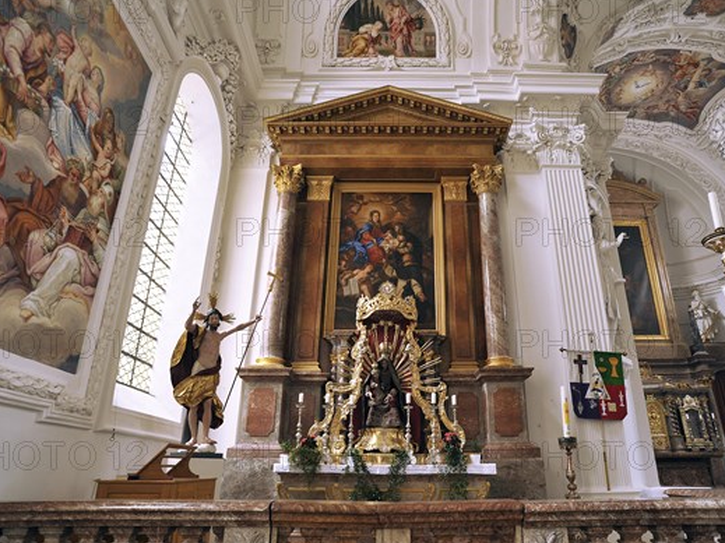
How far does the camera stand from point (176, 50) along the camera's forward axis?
20.7 ft

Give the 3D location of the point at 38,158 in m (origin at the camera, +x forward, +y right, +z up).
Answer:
(3.97, -2.51, 0.88)

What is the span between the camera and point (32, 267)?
3923 millimetres

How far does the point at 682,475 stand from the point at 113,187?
1286cm

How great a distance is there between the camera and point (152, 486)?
4.06 meters

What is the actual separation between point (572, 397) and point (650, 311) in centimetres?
801

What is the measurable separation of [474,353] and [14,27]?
5809 mm

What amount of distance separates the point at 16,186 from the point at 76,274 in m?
0.98

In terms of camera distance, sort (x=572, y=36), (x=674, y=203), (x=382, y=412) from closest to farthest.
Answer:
(x=382, y=412) < (x=572, y=36) < (x=674, y=203)

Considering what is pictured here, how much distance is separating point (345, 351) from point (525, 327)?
258 centimetres

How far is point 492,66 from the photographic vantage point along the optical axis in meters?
8.76

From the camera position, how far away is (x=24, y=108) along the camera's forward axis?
383cm

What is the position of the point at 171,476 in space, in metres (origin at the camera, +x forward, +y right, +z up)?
(4.45, -1.66, -1.79)

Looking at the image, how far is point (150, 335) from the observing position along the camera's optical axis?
21.6ft

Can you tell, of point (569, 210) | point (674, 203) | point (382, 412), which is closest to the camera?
point (382, 412)

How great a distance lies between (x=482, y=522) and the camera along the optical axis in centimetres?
240

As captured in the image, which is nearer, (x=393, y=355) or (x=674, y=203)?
(x=393, y=355)

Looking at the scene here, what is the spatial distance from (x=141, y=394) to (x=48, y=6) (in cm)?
414

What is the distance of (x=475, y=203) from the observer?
7.74 metres

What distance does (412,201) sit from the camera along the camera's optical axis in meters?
7.78

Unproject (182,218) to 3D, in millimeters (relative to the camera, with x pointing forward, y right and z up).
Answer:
(7595, -2682, 791)

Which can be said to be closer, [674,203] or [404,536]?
[404,536]

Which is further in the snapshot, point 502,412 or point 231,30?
point 231,30
